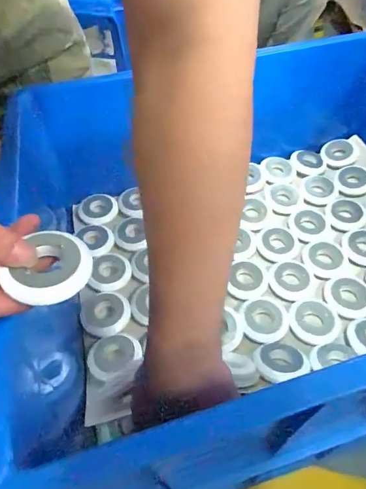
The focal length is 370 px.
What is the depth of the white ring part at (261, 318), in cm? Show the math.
Edges: (242, 321), (288, 321)
True size ≈ 5.5 cm
Size in pixels = 288 − 242 = 46 px
Depth = focal length × true size / size in pixels = 370 × 5.5 / 46 = 44.2 cm
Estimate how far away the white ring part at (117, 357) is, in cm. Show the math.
Edges: (88, 370), (139, 342)
True size ≈ 6.4 cm
Size in pixels = √((139 − 88)² + (370 − 342)²) = 58 px
Depth = focal length × true size / size in pixels = 370 × 6.4 / 58 = 40.8 cm
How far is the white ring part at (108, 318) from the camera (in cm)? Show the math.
Edges: (80, 315), (131, 315)
True size ≈ 6.1 cm
Size in pixels = 131 − 80 = 51 px
Depth = focal length × true size / size in pixels = 370 × 6.1 / 51 = 44.3 cm
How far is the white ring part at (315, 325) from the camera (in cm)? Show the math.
Edges: (289, 323), (340, 323)
True size ≈ 6.1 cm
Size in pixels = 340 − 289 = 51 px
Depth = focal length × true size / size in pixels = 370 × 6.1 / 51 = 44.3 cm
